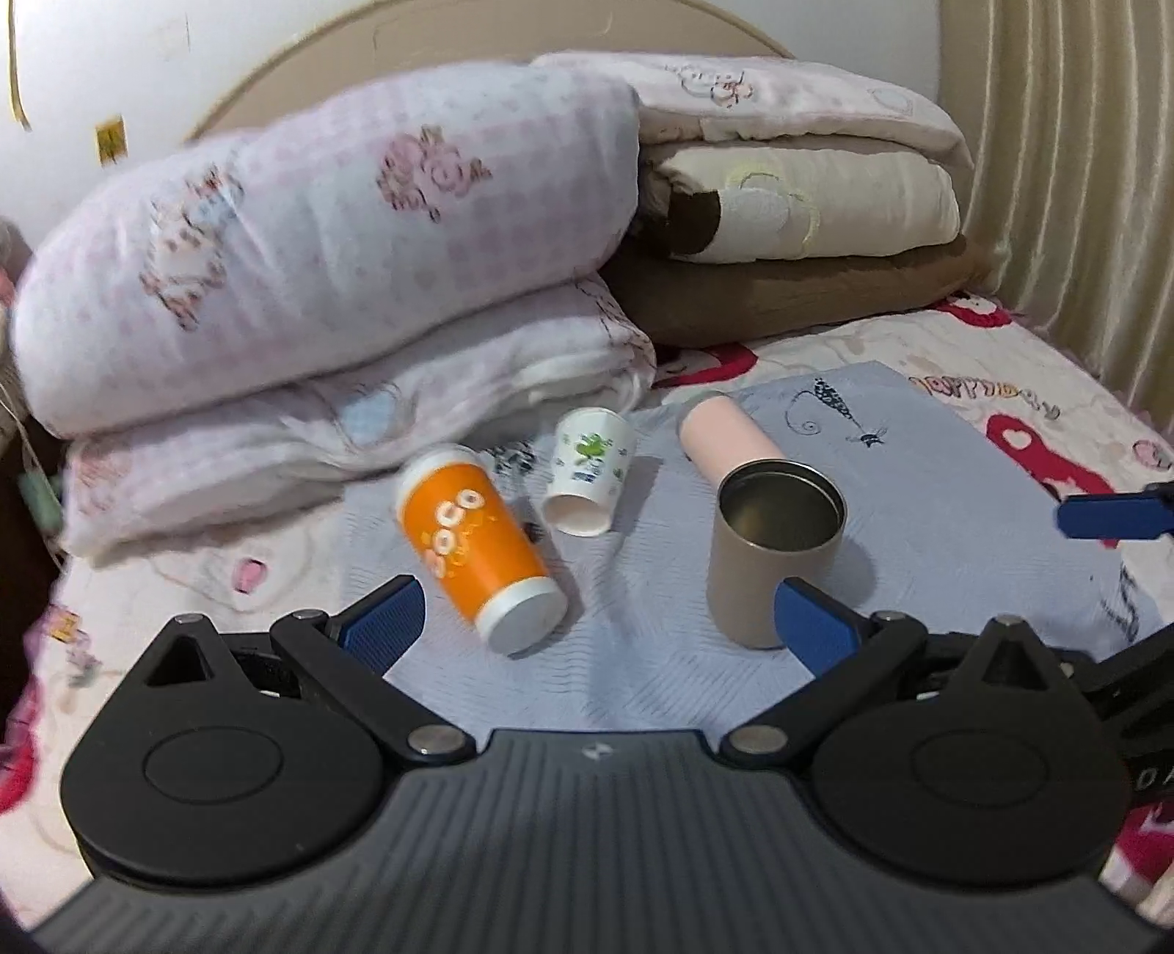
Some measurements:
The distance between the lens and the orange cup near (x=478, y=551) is 12.9 inches.
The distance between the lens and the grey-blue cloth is 15.8 inches.
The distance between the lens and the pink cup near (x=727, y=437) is 16.3 inches.
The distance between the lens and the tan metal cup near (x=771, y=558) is 10.3 inches.
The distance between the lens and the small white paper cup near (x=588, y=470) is 15.4 inches.
